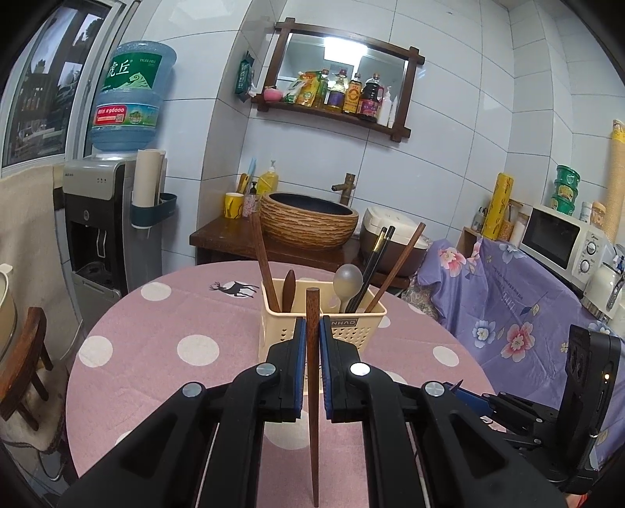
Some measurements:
which is deeper the spot at 413,384 or the spot at 414,71
The spot at 414,71
which is deeper the spot at 186,169 or the spot at 454,99
The spot at 454,99
which is deeper the spot at 243,187 or the spot at 164,269
The spot at 243,187
At what distance from the camera does the spot at 275,242 appear?
83.6 centimetres
How distant is the spot at 414,71 from the spot at 275,242?
109.5 centimetres
how far the spot at 243,187 from the spot at 454,99
122.4 centimetres
What distance separates the spot at 413,384 from the spot at 186,169?
89.7 centimetres
